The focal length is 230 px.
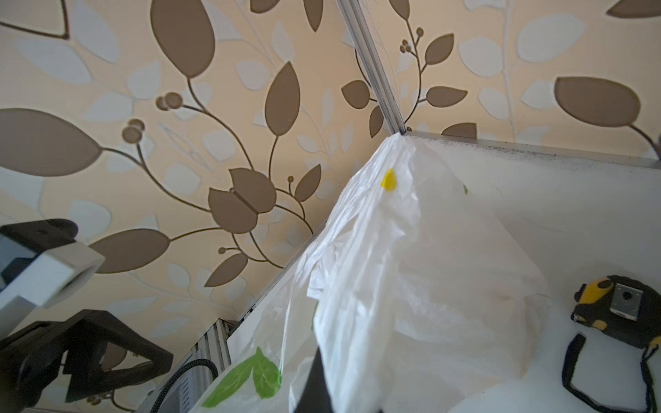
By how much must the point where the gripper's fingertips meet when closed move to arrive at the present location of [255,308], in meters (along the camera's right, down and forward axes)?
(-0.198, 0.196, 0.471)

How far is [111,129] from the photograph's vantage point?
0.395m

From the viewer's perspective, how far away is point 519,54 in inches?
15.07

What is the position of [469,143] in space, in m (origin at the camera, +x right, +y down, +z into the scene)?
(0.308, -0.126, 0.542)

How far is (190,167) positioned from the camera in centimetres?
47.4

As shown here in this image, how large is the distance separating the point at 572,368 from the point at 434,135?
20.39 inches

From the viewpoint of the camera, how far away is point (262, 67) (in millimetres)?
495

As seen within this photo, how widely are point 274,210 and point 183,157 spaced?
0.757ft

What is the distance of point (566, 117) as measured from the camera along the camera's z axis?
1.303 ft

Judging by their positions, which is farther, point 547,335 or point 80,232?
point 80,232

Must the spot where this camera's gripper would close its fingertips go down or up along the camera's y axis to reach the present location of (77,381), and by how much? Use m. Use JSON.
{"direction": "down", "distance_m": 0.084}

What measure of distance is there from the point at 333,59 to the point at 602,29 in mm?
466

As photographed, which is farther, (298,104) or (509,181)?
(298,104)

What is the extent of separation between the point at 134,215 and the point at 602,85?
80.9cm

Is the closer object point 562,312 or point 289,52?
point 562,312

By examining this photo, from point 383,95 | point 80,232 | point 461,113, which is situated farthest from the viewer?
point 383,95

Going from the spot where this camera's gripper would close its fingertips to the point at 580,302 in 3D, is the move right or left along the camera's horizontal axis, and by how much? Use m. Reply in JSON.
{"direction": "right", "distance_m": 0.284}

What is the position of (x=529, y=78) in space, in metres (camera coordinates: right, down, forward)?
(0.329, -0.197, 0.397)

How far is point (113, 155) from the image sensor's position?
15.94 inches

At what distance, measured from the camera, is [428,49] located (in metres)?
0.495

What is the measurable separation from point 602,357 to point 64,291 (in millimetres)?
487

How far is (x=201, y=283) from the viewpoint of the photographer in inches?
21.90

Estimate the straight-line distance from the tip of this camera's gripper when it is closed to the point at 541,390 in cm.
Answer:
32.2

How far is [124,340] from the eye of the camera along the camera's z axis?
20.0 cm

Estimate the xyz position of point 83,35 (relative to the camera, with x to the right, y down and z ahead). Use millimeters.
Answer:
(-383, -233, 348)

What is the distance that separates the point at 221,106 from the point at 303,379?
1.555 feet

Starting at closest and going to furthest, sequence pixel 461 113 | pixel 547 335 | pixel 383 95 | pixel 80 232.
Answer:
pixel 547 335 → pixel 80 232 → pixel 461 113 → pixel 383 95
